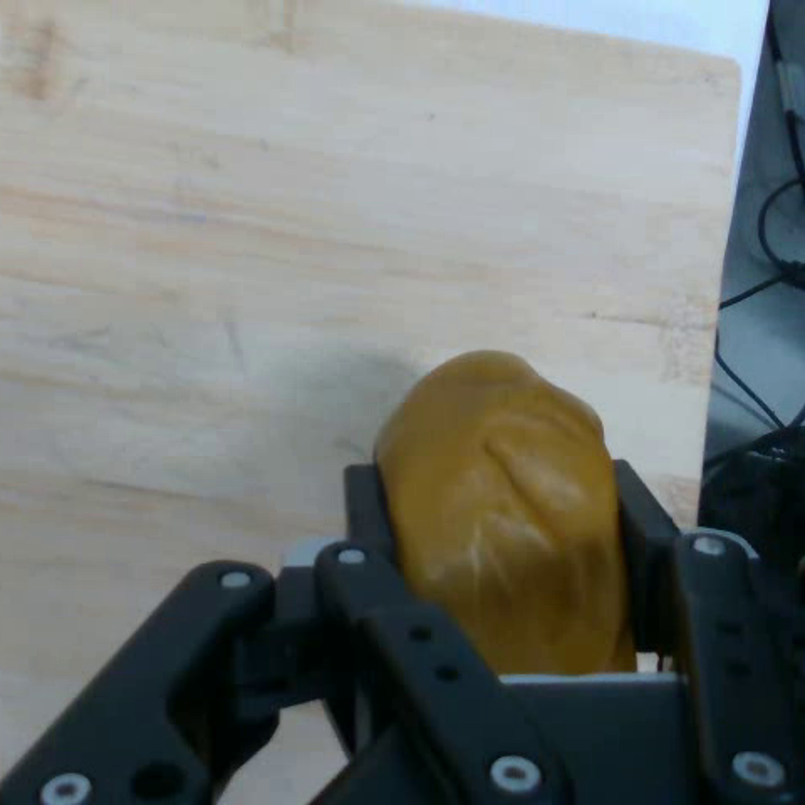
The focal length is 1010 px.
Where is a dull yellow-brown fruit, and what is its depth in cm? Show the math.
Location: (493, 460)
Opposite edges: (394, 529), (616, 504)
Size in pixels = √((616 - 394)² + (529 - 504)²) = 223 px
Real size ≈ 3.7 cm
Depth = focal length · real size / size in pixels = 1010 · 3.7 / 223 = 16.8 cm
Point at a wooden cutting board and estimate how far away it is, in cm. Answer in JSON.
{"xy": [131, 259], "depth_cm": 26.7}
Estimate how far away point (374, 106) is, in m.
0.277
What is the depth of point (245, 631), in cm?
13.8
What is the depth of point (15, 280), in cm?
26.5
